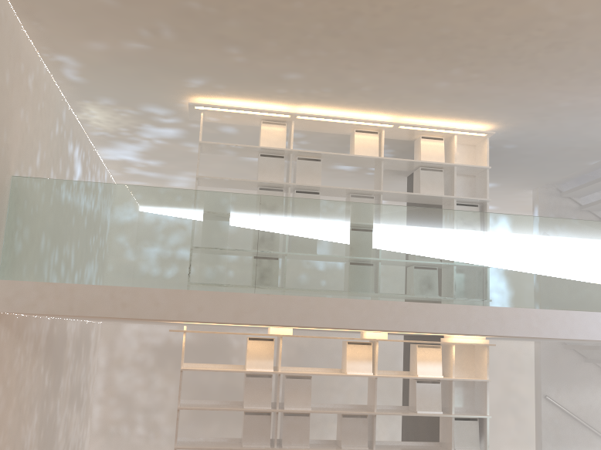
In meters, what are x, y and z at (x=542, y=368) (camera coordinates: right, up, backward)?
(3.14, -1.86, -8.83)

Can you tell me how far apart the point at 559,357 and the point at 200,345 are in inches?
198

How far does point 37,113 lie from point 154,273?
1.75m

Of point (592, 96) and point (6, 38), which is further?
point (592, 96)

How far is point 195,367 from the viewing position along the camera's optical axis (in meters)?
6.29

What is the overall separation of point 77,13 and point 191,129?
2610 mm

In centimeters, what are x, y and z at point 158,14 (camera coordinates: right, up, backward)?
(-99, 148, -480)

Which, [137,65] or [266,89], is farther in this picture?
[266,89]

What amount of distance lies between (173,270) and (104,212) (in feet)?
2.18

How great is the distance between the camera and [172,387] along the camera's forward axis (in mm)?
10043

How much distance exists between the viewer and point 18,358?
5.71 metres

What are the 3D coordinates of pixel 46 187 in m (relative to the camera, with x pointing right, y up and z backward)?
(-1.86, 0.28, -5.10)

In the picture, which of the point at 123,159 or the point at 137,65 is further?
the point at 123,159

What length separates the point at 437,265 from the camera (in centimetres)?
541

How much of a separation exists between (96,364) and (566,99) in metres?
7.25

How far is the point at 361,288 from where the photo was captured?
17.4 feet

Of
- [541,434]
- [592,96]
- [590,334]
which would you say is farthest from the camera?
[541,434]

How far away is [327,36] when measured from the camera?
4.99 meters

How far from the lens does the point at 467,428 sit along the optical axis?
643cm

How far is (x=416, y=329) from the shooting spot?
520 cm

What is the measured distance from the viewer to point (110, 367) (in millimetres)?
9974

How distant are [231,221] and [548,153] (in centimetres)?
410

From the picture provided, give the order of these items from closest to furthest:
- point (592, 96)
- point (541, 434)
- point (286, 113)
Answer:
point (592, 96), point (286, 113), point (541, 434)
